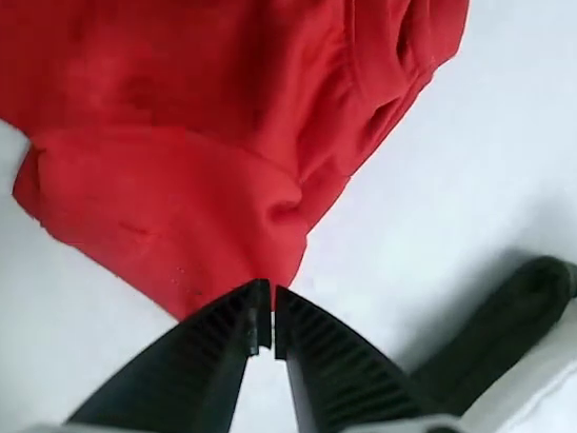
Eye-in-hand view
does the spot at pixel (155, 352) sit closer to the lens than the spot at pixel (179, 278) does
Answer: yes
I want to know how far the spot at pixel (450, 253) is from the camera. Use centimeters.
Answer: 23.1 cm
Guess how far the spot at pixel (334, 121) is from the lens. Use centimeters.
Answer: 20.4 cm
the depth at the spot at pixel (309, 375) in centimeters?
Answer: 9.4 cm
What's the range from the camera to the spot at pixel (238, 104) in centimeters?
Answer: 20.1 cm
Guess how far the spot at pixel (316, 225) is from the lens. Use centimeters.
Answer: 22.2 cm
